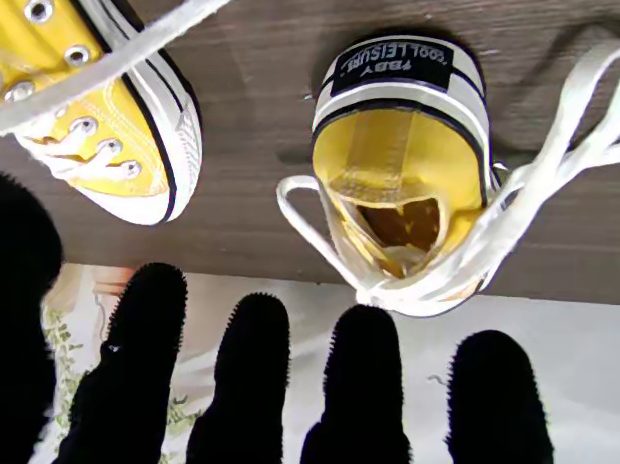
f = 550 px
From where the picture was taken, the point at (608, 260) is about 15.4 inches away.
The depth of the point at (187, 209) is 16.4 inches.
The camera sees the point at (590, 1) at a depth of 7.6 inches.
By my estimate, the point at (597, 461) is 15.8 inches from the camera.
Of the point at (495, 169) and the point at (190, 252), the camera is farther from the point at (190, 252).
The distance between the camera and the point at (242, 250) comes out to 18.8 inches.
